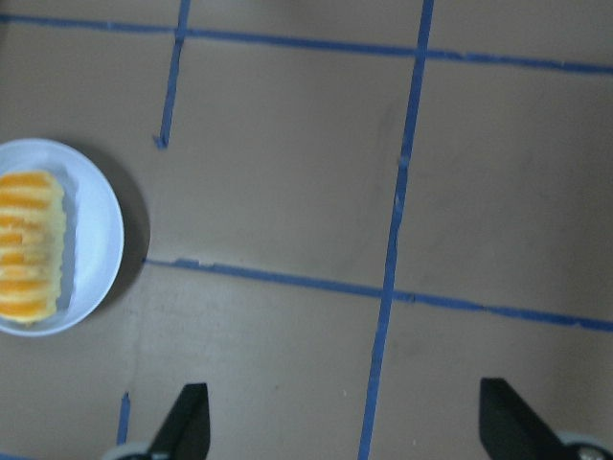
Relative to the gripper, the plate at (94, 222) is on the left.
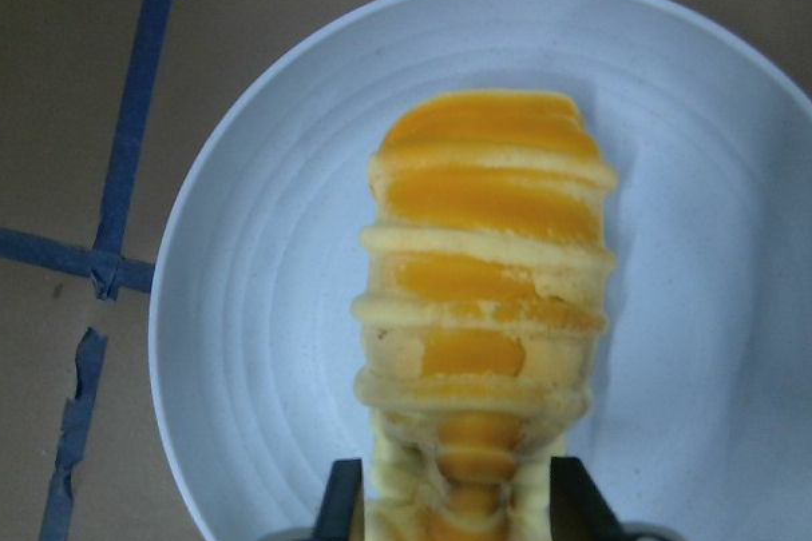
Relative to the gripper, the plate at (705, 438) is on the right.
